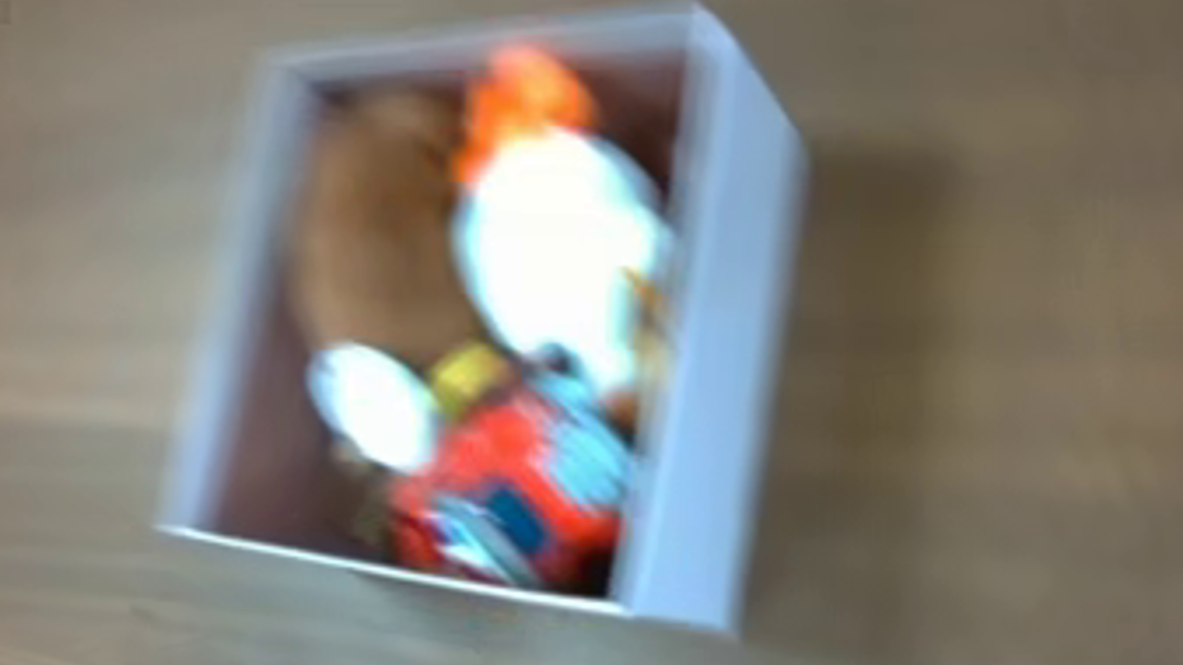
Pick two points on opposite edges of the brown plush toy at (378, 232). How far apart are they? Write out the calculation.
Actual size ≈ 10.4 cm
Edge pixels: (363, 94), (393, 355)
Size in the image = √((393 − 363)² + (355 − 94)²) = 263 px
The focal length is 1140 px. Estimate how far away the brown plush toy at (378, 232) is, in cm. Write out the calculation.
Depth = focal length × actual size / size in the image = 1140 × 10.4 / 263 = 45.1 cm
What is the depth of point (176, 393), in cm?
56.1
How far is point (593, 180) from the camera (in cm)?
39.2
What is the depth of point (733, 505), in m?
0.396
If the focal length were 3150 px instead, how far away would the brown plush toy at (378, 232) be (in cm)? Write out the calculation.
Depth = focal length × actual size / size in the image = 3150 × 10.4 / 263 = 124.6 cm
